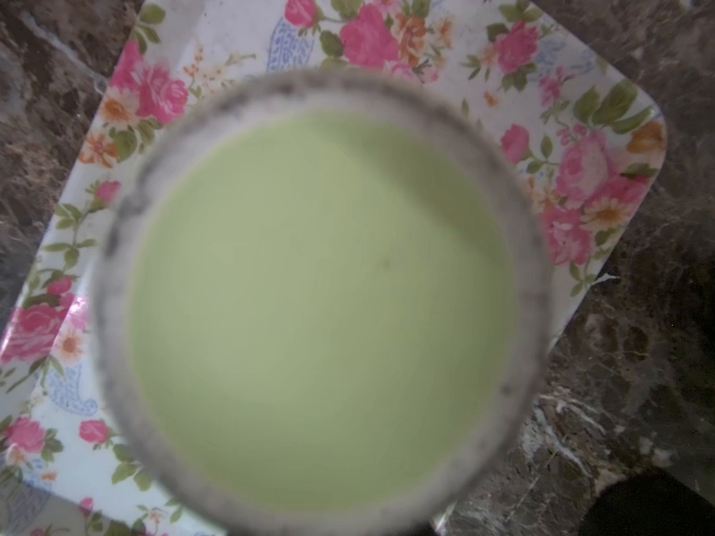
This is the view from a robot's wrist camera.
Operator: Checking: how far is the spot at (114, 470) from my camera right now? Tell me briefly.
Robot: The depth of the spot at (114, 470) is 138 millimetres.
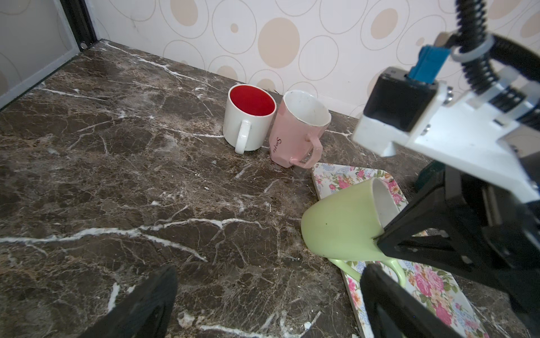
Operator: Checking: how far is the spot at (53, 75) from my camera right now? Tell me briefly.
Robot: The depth of the spot at (53, 75) is 321 millimetres.
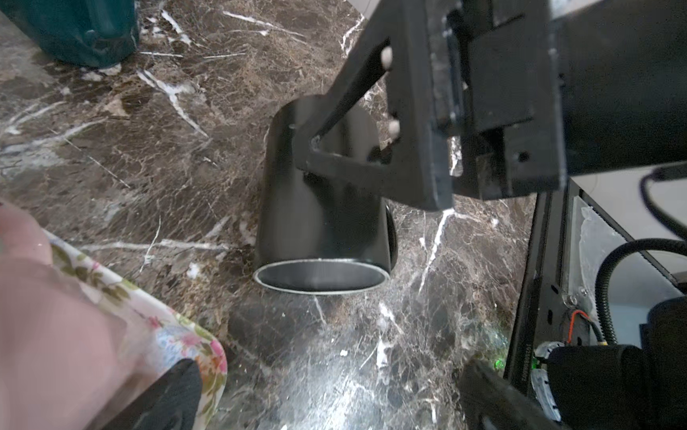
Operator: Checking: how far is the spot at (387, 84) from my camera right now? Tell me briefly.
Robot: The depth of the spot at (387, 84) is 88 millimetres.
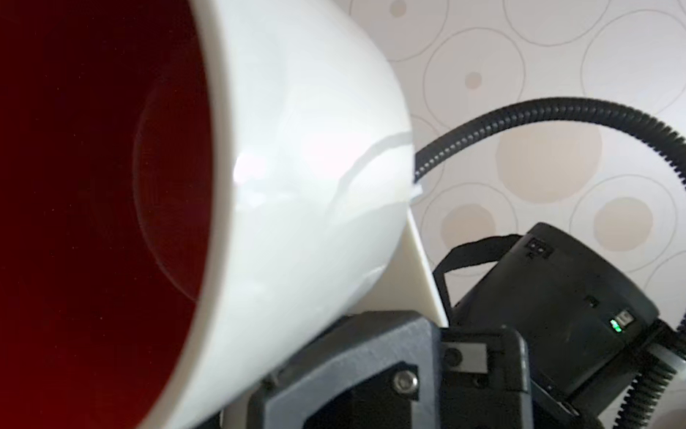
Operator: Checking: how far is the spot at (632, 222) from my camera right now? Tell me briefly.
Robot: The depth of the spot at (632, 222) is 654 millimetres.
